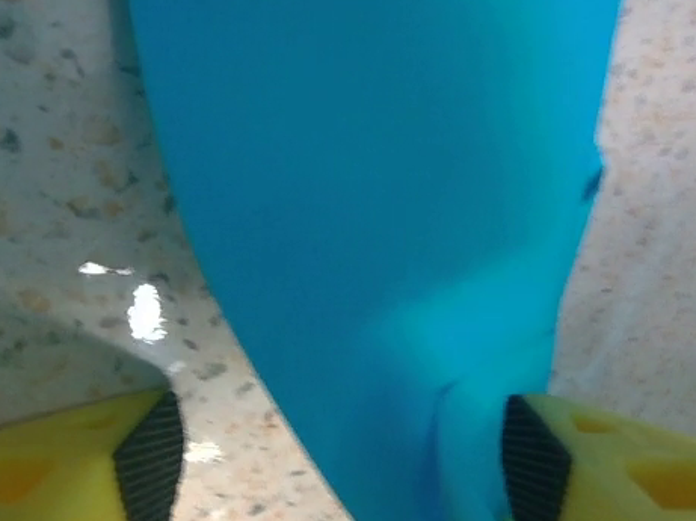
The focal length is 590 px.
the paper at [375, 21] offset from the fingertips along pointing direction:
0.8 in
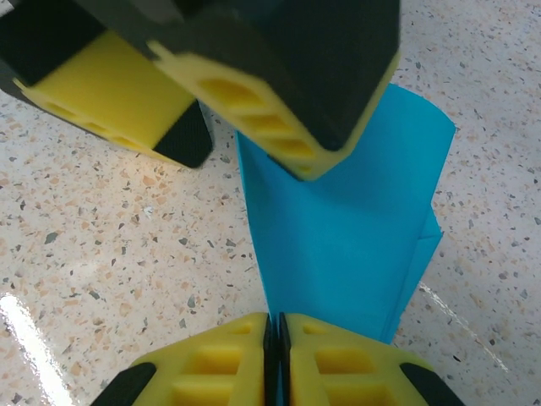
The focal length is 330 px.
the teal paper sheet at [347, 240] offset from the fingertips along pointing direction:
1.7 in
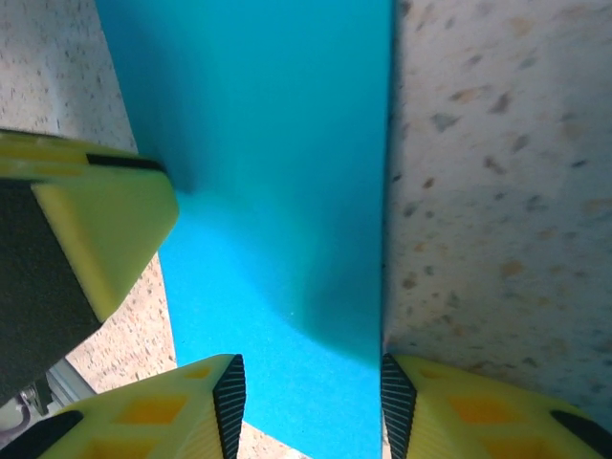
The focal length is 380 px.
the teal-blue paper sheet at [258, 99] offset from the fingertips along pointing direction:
1.1 in
